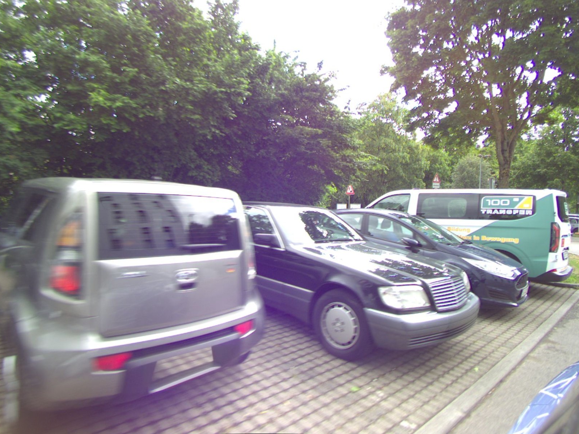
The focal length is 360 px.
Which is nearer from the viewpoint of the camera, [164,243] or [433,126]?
[164,243]

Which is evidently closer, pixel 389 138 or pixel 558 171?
pixel 558 171

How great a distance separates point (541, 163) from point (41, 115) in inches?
1389

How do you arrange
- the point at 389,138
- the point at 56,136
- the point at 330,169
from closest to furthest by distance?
the point at 56,136 → the point at 330,169 → the point at 389,138

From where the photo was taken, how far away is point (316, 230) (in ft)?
20.0

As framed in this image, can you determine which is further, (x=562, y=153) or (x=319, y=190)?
(x=562, y=153)

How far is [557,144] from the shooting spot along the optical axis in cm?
2800

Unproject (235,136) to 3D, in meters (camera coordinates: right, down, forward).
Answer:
(-1.73, -2.44, 11.19)

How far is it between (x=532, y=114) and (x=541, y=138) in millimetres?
18397

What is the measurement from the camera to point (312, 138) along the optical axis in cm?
1366

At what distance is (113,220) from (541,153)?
108 ft

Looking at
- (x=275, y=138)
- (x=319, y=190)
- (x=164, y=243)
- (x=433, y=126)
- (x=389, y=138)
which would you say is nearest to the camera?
(x=164, y=243)

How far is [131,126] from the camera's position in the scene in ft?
28.1

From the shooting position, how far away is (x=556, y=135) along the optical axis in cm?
3068

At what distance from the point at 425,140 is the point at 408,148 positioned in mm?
32092

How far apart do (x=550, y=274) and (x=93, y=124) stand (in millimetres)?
10024

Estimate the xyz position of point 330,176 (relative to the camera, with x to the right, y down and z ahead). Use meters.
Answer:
(1.59, -1.50, 14.09)

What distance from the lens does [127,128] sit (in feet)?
28.7

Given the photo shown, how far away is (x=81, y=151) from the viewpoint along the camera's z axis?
32.0 feet

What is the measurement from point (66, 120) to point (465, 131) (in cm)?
1481

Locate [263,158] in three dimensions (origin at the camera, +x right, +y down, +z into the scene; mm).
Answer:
(-930, -2001, 12622)

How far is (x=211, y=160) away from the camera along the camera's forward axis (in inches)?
456

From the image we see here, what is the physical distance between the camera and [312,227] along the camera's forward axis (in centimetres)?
603
